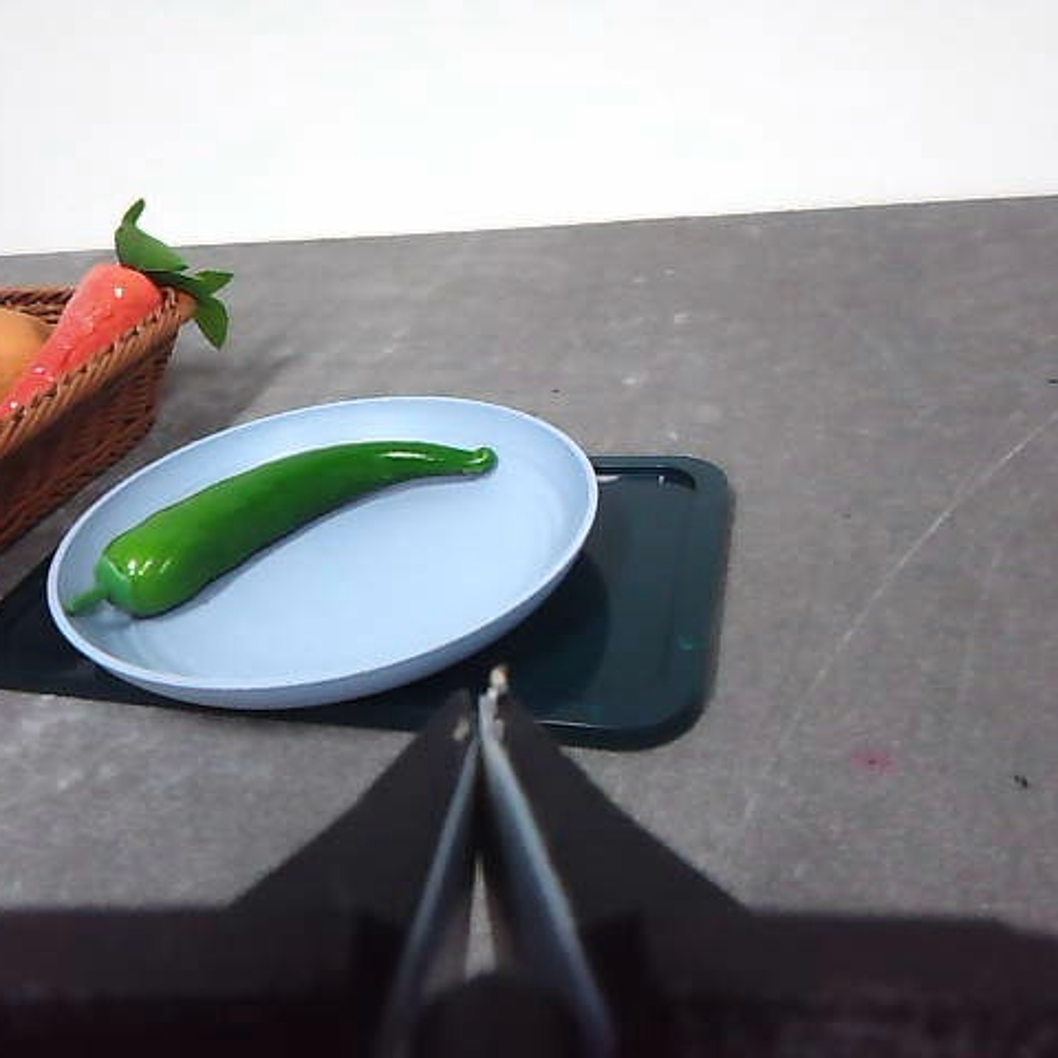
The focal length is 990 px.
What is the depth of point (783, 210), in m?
0.68
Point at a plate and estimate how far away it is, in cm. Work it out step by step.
Position in the image: (397, 585)
Edge pixels: (54, 616), (595, 491)
Size in pixels = √((595 − 54)² + (616 − 491)²) = 555 px
Real size ≈ 18.8 cm
Distance from the camera = focal length × real size ÷ size in pixels = 990 × 18.8 ÷ 555 = 33.5 cm
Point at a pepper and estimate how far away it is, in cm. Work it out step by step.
Position in the image: (206, 534)
Edge pixels: (75, 597), (429, 443)
Size in pixels = √((429 − 75)² + (597 − 443)²) = 386 px
Real size ≈ 15.0 cm
Distance from the camera = focal length × real size ÷ size in pixels = 990 × 15.0 ÷ 386 = 38.5 cm
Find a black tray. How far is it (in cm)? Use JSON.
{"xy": [611, 662], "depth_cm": 31.5}
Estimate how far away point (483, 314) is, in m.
0.59
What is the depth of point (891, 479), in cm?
38.9
